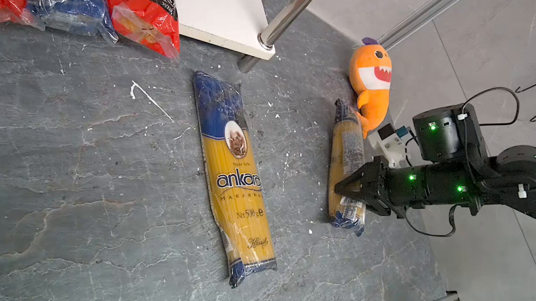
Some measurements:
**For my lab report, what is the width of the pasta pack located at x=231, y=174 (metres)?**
About 0.072 m across.

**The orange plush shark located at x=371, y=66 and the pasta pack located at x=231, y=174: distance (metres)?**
Looks like 0.505 m.

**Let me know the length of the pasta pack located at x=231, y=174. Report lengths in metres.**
That's around 0.261 m.

